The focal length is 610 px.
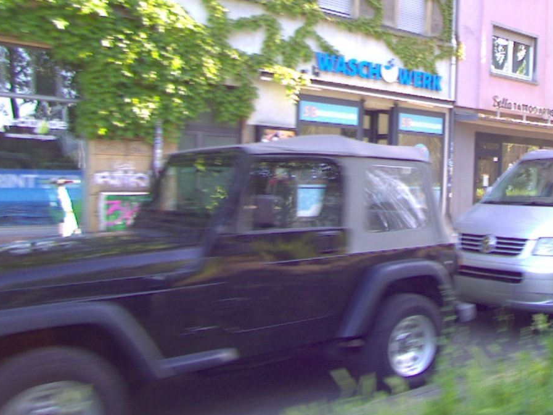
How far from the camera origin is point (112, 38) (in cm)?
1119

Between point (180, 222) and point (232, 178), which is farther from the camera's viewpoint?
point (180, 222)

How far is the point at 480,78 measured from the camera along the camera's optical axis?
16.2 meters

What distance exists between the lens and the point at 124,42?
11323mm

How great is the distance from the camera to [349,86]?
547 inches

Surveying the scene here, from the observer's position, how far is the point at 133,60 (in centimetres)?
1137

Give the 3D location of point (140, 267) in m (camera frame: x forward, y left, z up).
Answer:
(3.49, 0.71, -0.31)

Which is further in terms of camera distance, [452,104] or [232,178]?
[452,104]

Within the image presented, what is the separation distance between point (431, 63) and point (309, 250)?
12.5 meters

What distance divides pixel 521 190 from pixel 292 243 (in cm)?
381

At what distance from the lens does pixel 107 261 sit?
347 cm

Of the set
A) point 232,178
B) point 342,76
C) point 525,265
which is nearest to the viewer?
point 232,178

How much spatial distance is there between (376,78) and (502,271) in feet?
30.8

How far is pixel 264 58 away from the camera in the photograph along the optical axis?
42.3ft

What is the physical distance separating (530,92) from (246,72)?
9.41 metres

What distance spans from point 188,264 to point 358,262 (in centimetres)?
121

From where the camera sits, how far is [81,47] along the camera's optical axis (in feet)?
36.1

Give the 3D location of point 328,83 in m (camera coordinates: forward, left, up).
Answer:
(13.61, -1.18, 2.66)

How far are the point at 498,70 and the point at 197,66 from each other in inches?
352

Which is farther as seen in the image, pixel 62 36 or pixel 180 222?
pixel 62 36

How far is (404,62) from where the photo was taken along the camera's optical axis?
14955mm

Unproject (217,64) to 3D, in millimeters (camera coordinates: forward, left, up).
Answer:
(12305, 1120, 2692)

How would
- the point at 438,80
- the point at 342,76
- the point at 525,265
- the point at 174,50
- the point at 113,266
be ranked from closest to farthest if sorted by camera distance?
the point at 113,266, the point at 525,265, the point at 174,50, the point at 342,76, the point at 438,80
